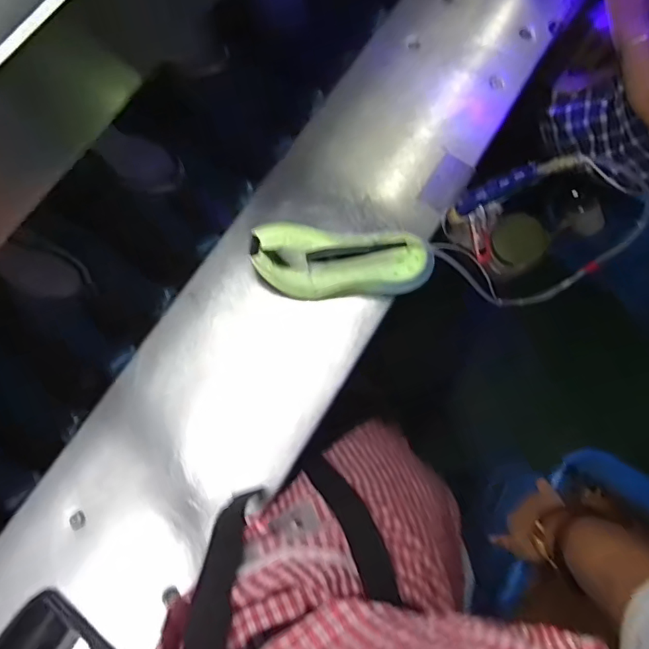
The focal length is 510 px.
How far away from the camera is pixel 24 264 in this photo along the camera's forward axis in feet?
2.316

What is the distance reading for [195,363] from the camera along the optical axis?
659mm

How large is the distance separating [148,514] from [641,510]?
0.623 metres

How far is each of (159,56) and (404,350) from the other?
2.573 ft

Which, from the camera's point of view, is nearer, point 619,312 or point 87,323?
point 87,323

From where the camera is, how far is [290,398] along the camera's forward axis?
669 millimetres

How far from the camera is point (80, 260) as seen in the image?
731mm

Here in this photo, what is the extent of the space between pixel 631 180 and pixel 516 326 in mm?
359

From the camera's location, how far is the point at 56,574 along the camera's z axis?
0.611 meters

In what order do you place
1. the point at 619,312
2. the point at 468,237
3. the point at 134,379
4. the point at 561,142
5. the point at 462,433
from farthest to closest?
the point at 462,433 > the point at 619,312 > the point at 561,142 > the point at 468,237 > the point at 134,379

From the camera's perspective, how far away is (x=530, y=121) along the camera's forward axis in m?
0.944

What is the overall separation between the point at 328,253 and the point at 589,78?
0.616 meters

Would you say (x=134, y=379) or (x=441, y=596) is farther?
(x=134, y=379)

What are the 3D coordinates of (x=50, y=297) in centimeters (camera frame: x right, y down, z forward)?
(-38.2, -4.2, 72.7)

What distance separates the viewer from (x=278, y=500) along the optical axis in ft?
2.071

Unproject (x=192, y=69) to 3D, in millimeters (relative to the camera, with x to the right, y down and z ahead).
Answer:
(-193, -374, 712)

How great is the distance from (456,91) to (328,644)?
688mm

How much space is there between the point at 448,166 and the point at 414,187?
5.8 cm

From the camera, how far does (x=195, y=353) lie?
660mm

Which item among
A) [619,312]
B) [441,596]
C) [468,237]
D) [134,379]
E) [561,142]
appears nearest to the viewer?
[441,596]

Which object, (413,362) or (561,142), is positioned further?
(413,362)

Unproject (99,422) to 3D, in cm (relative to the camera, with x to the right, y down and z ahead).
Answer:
(-27.0, 11.4, 64.4)

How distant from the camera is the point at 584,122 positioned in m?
0.852
